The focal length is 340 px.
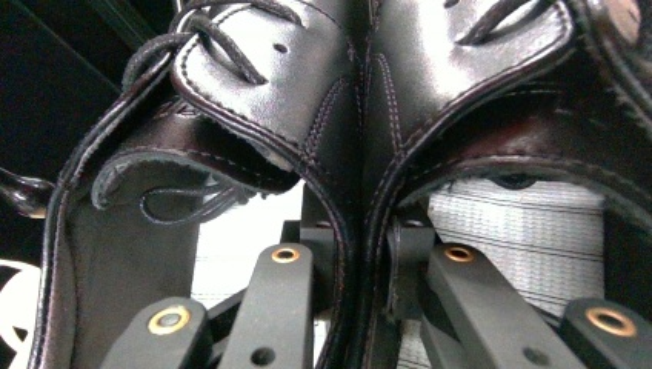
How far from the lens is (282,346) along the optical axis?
0.05m

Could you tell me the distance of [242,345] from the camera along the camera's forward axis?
4.9cm

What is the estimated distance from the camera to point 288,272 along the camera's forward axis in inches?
2.61

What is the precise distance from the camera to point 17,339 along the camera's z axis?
0.983 feet

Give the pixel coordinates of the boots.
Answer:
(362, 116)

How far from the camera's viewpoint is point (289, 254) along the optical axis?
74 millimetres

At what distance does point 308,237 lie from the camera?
77 mm
